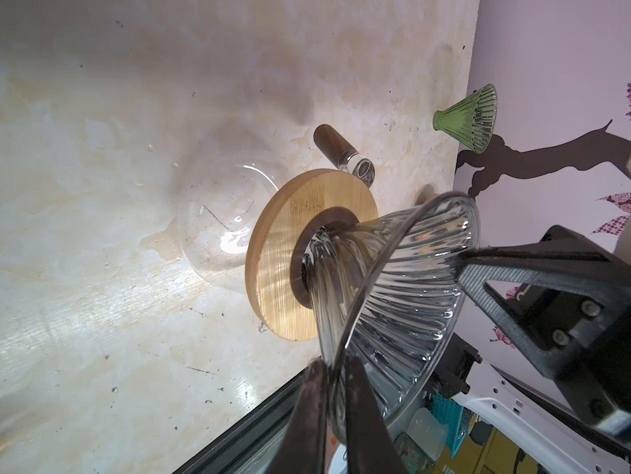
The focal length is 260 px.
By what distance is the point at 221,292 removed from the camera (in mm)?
258

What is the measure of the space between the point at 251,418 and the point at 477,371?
31.9cm

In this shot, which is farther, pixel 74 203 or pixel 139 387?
pixel 139 387

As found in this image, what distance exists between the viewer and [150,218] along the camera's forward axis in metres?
0.204

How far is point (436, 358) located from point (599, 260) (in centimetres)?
10.1

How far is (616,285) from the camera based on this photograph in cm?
11.6

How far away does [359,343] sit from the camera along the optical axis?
0.150 meters

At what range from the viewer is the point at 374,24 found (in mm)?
295

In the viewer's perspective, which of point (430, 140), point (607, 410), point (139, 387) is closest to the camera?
point (607, 410)

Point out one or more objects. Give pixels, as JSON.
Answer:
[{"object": "wooden ring", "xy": [279, 254]}]

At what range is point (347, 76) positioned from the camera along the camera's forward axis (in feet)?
0.952

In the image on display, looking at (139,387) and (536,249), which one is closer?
(536,249)

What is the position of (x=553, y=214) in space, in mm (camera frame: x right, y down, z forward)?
(483, -42, 499)

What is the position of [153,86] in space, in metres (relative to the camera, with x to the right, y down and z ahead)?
(-0.108, -0.095, 0.183)

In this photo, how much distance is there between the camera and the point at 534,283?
0.131 m

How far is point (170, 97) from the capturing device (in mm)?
191

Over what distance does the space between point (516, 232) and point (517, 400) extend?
34.3 centimetres

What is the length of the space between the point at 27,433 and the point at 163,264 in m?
0.125
